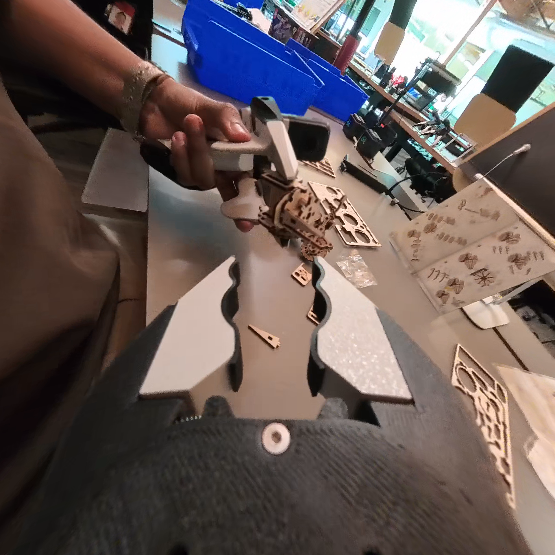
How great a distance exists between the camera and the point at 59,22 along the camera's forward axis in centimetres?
21.8

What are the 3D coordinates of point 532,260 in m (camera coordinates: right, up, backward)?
(0.369, 0.024, -0.337)

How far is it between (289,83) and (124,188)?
684 mm

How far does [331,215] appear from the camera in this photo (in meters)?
0.300

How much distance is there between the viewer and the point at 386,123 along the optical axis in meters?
2.150

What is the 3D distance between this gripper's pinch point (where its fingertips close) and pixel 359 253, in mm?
277

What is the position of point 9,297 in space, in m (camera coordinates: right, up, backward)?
(-0.138, -0.010, -0.120)

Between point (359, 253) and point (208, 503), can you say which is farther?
point (359, 253)

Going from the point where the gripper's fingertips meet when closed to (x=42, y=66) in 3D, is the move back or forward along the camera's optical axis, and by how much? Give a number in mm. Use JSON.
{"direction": "forward", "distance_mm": 82}

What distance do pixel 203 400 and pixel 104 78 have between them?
316mm

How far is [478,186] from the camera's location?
0.385m

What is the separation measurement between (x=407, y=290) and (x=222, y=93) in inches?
22.40

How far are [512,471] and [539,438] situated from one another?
4.51 inches

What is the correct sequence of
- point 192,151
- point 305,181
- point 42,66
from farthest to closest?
point 305,181 → point 42,66 → point 192,151

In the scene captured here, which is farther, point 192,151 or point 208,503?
point 192,151

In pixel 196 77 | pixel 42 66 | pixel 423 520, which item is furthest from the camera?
pixel 196 77

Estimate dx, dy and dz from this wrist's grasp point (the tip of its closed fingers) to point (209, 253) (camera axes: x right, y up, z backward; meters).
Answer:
(-0.074, 0.011, -0.098)

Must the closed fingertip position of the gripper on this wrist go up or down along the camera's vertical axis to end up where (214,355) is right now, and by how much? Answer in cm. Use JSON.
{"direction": "down", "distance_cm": 3.9}

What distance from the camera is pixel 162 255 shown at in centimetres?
22.5

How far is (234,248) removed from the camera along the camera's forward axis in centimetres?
27.2

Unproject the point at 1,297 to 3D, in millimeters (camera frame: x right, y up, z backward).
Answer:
(-138, -10, -117)

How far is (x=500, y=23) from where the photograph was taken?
4.335m

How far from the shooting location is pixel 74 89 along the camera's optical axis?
0.802 ft

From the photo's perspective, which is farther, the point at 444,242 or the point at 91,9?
the point at 91,9

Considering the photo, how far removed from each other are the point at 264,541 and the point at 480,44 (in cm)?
748.8

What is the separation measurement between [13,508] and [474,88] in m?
6.968

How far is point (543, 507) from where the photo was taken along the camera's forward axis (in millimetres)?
252
